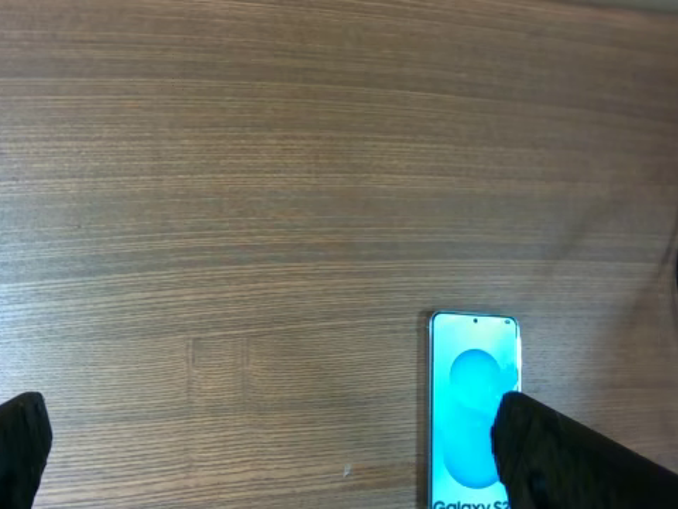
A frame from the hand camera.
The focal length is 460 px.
Do we move right or left to line up with the phone? right
How much farther forward along the gripper's axis is the phone than the fingertips? (Unit: centimetres) Roughly is fine. Number only. 20
